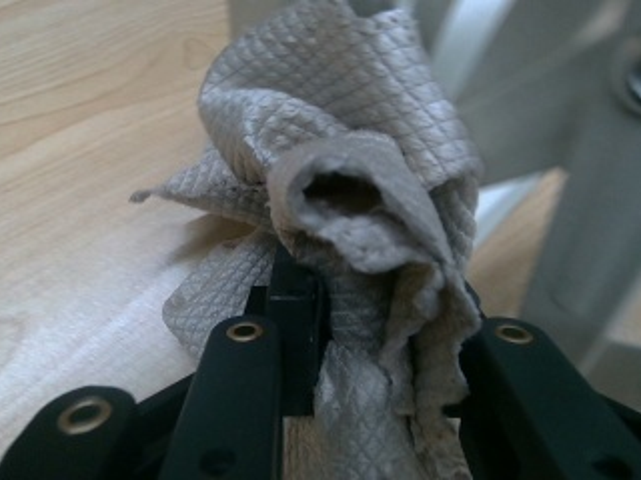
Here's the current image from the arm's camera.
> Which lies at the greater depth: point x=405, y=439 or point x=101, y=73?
Point x=101, y=73
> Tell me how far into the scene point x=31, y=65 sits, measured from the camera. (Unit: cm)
14.5 centimeters
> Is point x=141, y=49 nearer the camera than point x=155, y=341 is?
No
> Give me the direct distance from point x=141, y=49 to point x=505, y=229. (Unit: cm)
14.1 centimeters
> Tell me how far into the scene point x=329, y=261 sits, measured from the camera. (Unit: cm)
8.2 centimeters
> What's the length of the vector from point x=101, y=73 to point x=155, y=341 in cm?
9.6 centimeters
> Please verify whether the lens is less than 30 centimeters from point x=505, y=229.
Yes
